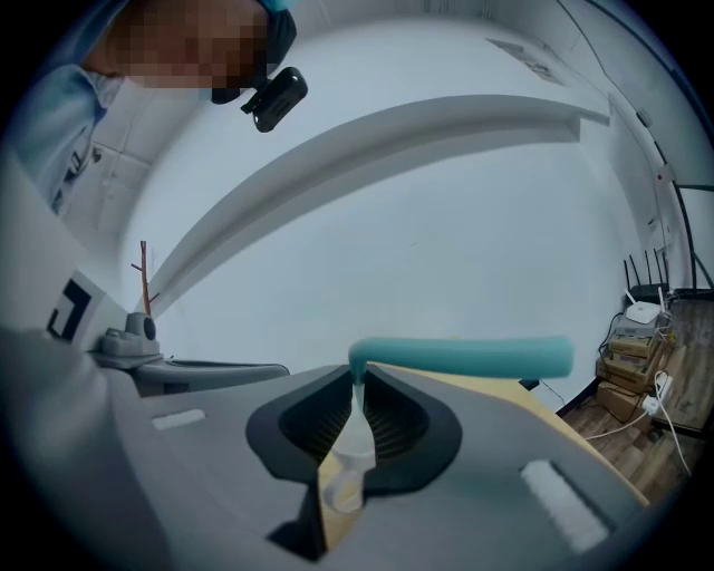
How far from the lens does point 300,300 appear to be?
57.8 centimetres

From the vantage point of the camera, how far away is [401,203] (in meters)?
0.514

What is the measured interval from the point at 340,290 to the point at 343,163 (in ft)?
1.574

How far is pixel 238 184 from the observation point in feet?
1.570

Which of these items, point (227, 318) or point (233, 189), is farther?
point (227, 318)

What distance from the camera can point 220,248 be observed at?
681 mm

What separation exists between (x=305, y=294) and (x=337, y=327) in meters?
0.160

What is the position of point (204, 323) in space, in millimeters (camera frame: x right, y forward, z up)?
(-831, 709, -217)

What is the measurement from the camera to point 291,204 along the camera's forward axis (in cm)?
59.7

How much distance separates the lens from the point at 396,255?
20.21 inches

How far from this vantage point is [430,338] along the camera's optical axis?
48.5 centimetres

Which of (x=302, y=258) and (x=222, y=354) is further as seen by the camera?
(x=222, y=354)

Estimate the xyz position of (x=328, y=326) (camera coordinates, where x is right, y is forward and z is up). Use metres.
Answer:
(-0.102, 0.554, -0.144)

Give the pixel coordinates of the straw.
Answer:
(470, 357)

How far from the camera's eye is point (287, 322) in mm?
589

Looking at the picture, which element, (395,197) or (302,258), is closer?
(395,197)

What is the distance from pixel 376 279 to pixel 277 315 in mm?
397

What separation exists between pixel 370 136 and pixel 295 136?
259mm
